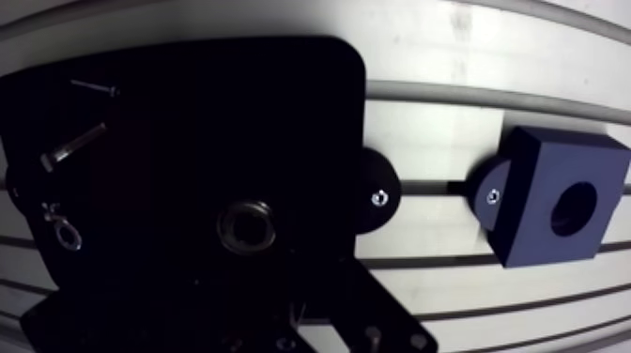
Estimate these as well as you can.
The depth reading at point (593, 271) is 214 millimeters.
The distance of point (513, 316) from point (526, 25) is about 206 millimeters.
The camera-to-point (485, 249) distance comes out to 200 millimeters.
